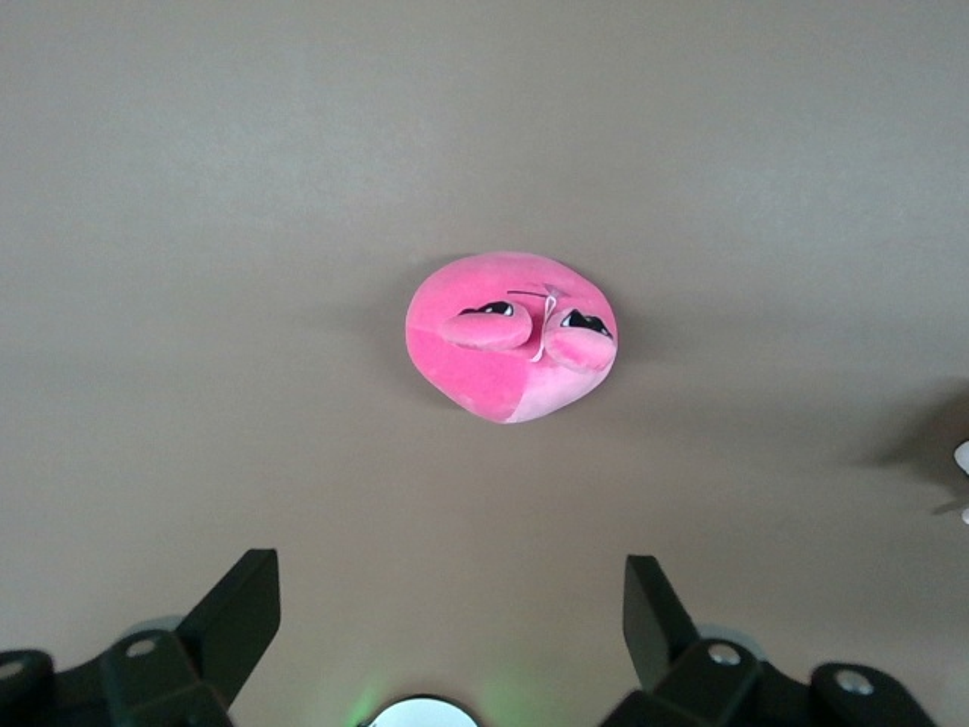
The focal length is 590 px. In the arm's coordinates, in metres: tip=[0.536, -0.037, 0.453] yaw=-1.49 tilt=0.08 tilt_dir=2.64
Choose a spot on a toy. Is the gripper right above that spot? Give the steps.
Toy: at (512, 335)
Going straight down, the gripper lands at: (492, 387)
Gap right in the image ~ 0.017 m
Gap up in the image ~ 0.048 m
Image right, in the arm's axes = (cos(yaw), sin(yaw)) = (cos(-1.49), sin(-1.49)) = (0.081, -0.997)
Image up, in the arm's axes = (-sin(yaw), cos(yaw)) = (0.997, 0.081)
Move = gap right * image right + gap up * image up = 0.017 * (0.081, -0.997) + 0.048 * (0.997, 0.081) = (0.049, -0.013) m
Target = tip + move = (0.536, -0.037) + (0.049, -0.013) = (0.585, -0.050) m
Distance to move = sqrt(0.049**2 + (-0.013)**2) = 0.051 m
Lined up (within 0.02 m)? 0.051 >= 0.02, so no
